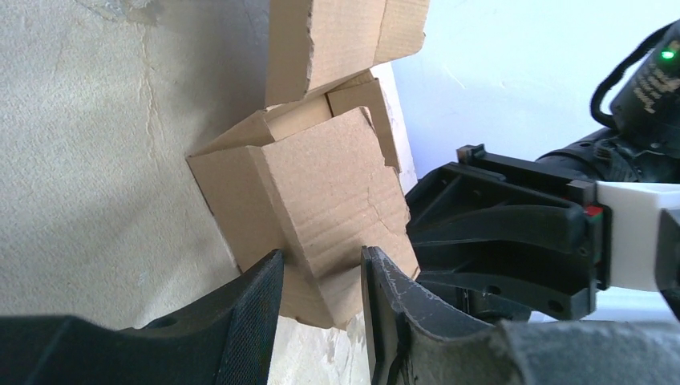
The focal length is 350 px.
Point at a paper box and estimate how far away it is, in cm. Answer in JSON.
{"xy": [303, 194], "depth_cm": 13.8}
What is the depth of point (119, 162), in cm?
13.2
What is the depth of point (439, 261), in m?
0.21
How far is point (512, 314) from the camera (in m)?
0.40
